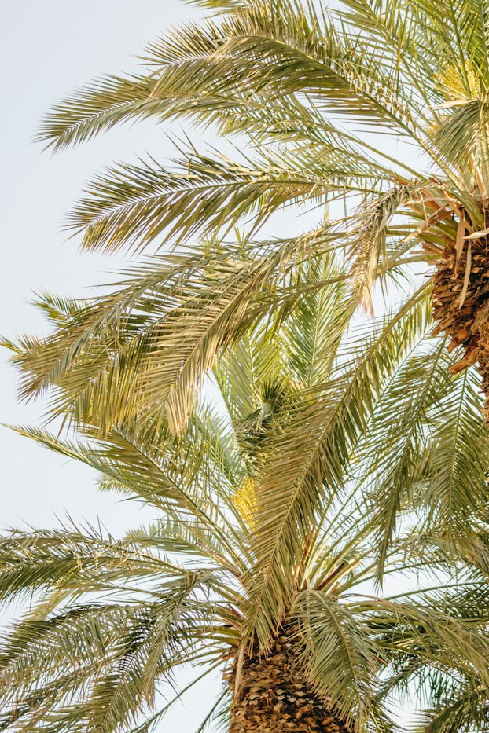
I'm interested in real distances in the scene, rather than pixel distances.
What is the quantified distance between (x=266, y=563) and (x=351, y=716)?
5.25 ft

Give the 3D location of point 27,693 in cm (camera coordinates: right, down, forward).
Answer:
(-206, 310, 1062)

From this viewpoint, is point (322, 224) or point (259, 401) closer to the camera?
point (322, 224)

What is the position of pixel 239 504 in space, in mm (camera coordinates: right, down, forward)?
(-54, 1496, 12064)

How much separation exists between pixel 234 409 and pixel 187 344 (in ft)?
15.8

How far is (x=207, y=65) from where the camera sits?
763cm

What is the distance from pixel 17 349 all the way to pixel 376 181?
4.06 m

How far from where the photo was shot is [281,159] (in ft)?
28.2

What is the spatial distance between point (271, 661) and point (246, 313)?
13.0ft

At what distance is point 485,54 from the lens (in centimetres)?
844

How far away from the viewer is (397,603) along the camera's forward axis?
1061 centimetres

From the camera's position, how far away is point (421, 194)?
8.39 metres

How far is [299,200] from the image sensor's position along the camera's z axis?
8461mm

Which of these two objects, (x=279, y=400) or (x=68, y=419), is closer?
(x=68, y=419)

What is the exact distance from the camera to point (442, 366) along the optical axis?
10.1 metres

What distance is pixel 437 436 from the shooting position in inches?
412

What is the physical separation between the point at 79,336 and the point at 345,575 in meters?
4.87

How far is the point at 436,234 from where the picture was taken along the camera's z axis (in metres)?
8.65

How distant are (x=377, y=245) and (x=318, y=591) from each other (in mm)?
4961

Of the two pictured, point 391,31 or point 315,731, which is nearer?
point 391,31

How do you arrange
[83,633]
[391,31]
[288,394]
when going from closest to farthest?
[391,31], [83,633], [288,394]

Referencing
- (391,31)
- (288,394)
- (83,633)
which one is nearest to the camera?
(391,31)

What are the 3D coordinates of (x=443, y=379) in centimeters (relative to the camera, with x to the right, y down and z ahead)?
(181, 11, 1013)
